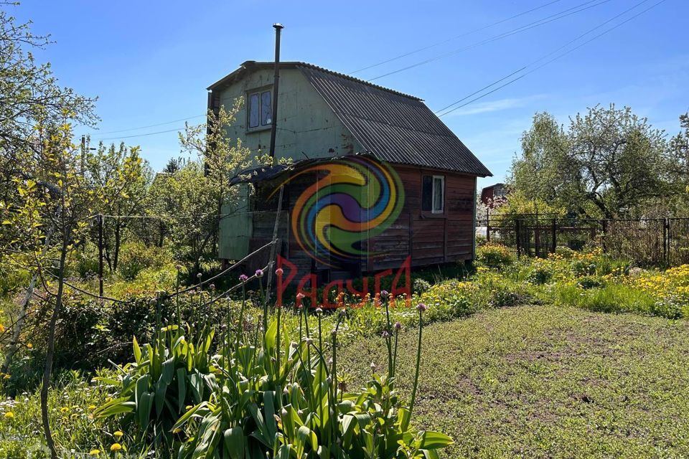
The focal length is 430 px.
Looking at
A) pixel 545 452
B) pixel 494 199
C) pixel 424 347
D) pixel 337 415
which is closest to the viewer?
pixel 337 415

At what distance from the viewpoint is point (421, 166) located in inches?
484

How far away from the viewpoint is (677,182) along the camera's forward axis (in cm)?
2344

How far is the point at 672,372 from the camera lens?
461 centimetres

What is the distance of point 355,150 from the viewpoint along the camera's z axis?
1148 centimetres

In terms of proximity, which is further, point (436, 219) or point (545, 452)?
point (436, 219)

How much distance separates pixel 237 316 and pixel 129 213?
11.2 meters

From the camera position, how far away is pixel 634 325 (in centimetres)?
671

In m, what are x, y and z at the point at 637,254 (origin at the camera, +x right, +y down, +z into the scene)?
(8.97, 0.78, 13.30)

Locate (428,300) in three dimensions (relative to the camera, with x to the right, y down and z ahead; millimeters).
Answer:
(1553, 1315, 8008)

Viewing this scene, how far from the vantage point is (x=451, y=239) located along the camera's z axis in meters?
14.5

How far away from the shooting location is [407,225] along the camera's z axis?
1253cm

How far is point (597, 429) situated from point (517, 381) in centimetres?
100

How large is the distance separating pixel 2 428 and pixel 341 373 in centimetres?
264

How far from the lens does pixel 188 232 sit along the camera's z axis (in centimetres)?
1095

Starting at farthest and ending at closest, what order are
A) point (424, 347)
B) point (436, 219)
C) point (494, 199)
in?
1. point (494, 199)
2. point (436, 219)
3. point (424, 347)

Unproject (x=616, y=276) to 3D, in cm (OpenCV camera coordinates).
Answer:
(637, 110, 1020)

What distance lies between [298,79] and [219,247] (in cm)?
589

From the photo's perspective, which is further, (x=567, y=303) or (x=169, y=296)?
(x=567, y=303)

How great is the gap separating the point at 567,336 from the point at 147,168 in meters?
23.8

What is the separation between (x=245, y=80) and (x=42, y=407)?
13.3 metres

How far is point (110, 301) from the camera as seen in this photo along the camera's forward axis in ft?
18.5

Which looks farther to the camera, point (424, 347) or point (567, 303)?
point (567, 303)
